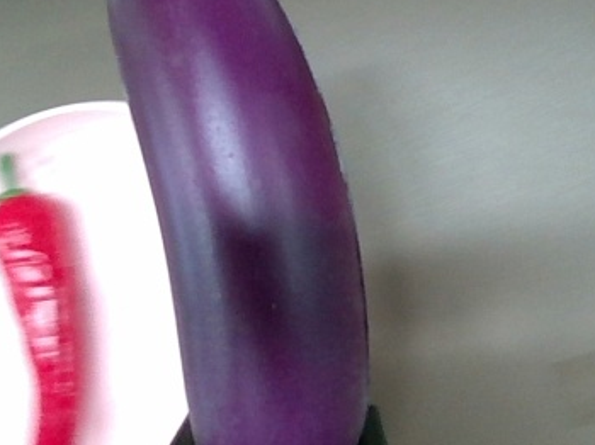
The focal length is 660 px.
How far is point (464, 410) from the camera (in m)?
0.278
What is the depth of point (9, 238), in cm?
29.2
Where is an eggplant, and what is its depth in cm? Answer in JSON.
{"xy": [223, 95], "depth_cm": 10.4}
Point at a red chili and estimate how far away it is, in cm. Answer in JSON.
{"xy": [31, 228], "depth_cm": 29.4}
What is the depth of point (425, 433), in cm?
28.1
